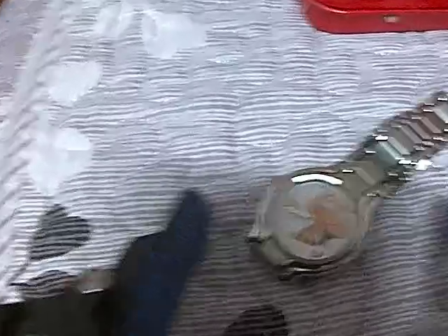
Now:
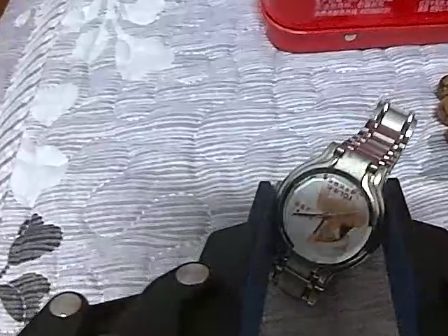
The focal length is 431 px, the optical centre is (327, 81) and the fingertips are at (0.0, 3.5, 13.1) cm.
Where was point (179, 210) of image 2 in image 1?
[220, 199]
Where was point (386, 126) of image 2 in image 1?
[436, 110]
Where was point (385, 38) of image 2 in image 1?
[424, 21]
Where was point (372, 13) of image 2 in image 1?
out of view
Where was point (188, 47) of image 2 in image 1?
[219, 24]
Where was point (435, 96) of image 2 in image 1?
out of view
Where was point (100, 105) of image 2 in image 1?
[126, 85]
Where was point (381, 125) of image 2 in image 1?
[431, 108]
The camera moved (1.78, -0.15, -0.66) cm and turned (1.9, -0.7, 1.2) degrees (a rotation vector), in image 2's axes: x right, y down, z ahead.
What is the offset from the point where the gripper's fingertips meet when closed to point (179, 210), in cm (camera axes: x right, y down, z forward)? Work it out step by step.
In image 1: (220, 199)
Lens distortion: too large to triangulate
Estimated depth ≈ 12.8 cm
Right of the camera ≈ -4.8 cm
Down from the camera ≈ 4.1 cm
From the fingertips = (right, down, depth) - fingertips = (-4.8, 4.1, 12.8) - (0.0, 3.5, 13.1) = (-4.8, 0.6, -0.3) cm
If I closed now, would that point be between the fingertips? maybe
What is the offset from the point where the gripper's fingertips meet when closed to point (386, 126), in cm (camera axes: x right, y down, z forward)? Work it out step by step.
In image 1: (436, 110)
Lens distortion: small
Without the rotation = (436, 110) rotated by (-1.9, 0.7, -1.2) degrees = (443, 122)
Parallax in x = 443 - 386 = 57 px
Pixels from centre = 443 - 327 = 116 px
Depth = (focal length · move right - pixels from centre · move ahead) / parallax = (431 · 1.78 - 116 · (-0.66)) / 57 = (767.18 - (-76.56)) / 57 = 843.74 / 57 = 14.8 cm
Right of the camera = (x - centre x) · depth / focal length = (386 - 327) · 14.8 / 431 = 2.0 cm
Down from the camera = (y - centre y) · depth / focal length = (126 - 81) · 14.8 / 431 = 1.5 cm
From the fingertips = (right, down, depth) - fingertips = (2.0, 1.5, 14.8) - (0.0, 3.5, 13.1) = (2.0, -2.0, 1.7) cm
If I closed now, would that point be between the fingertips? no
